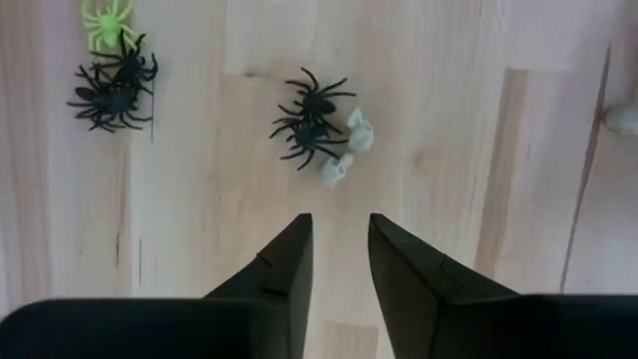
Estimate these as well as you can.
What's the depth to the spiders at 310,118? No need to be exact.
15 cm
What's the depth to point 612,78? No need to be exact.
15 cm
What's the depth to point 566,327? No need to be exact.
4 cm
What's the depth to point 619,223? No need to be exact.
15 cm
